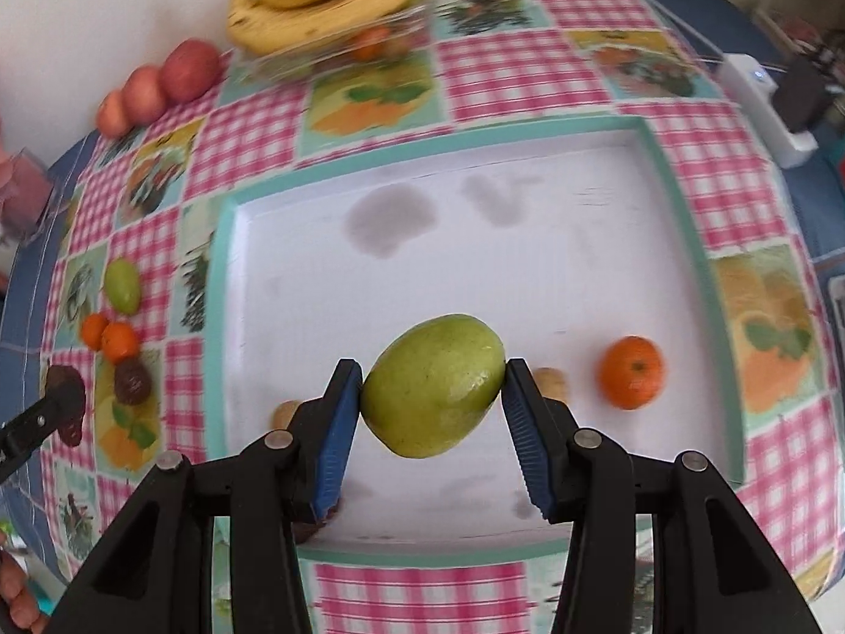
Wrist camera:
Tell me the width of the green mango in the real world. A rough figure will do. -> 5 cm
Hey, which is nearer the camera, the white tray or the mandarin? -> the mandarin
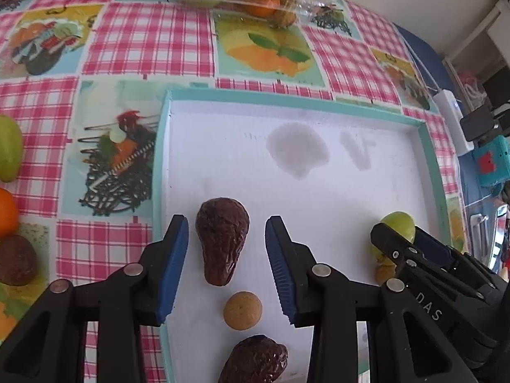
Tell me the width of the brown avocado in the real world. A rough figure will do. -> 3 cm
Hey, which is nearer the camera, the brown avocado or the checked desk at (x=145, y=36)? -> the brown avocado
